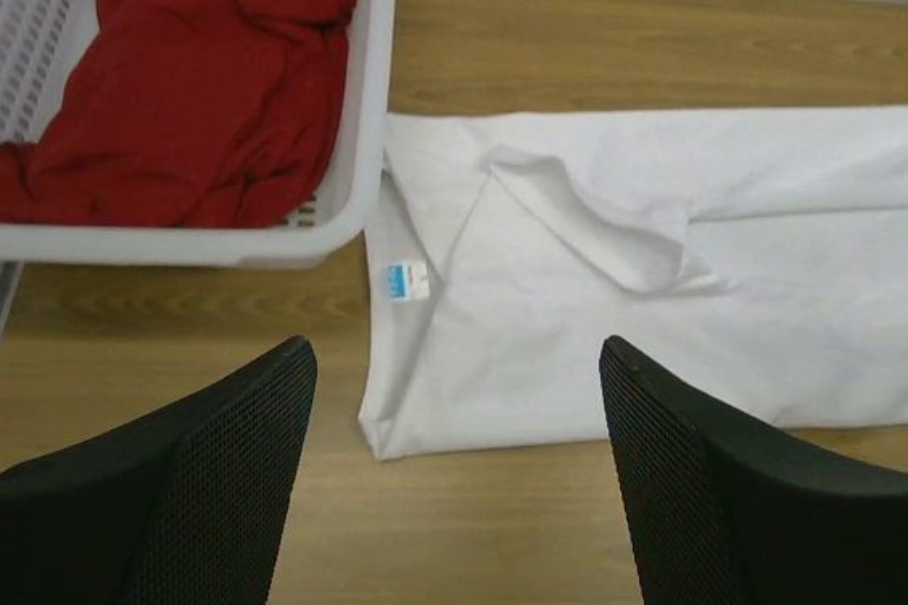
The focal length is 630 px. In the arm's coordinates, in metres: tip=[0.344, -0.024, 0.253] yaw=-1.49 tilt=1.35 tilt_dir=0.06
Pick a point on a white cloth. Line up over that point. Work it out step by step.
White cloth: pixel (792, 256)
Going straight down, the gripper lands at: (427, 494)
Gap right in the picture ~ 0.248 m
Gap up in the picture ~ 0.160 m
Picture right, in the arm's axes = (cos(yaw), sin(yaw)) = (cos(-1.49), sin(-1.49)) = (0.081, -0.997)
Picture up, in the arm's axes = (-sin(yaw), cos(yaw)) = (0.997, 0.081)
Move = gap right * picture right + gap up * picture up = 0.248 * (0.081, -0.997) + 0.160 * (0.997, 0.081) = (0.180, -0.234) m
Target = tip + move = (0.344, -0.024) + (0.180, -0.234) = (0.524, -0.258) m
Distance to move = sqrt(0.180**2 + (-0.234)**2) = 0.295 m
Lined up before the move (within 0.02 m)? 0.295 >= 0.02, so no
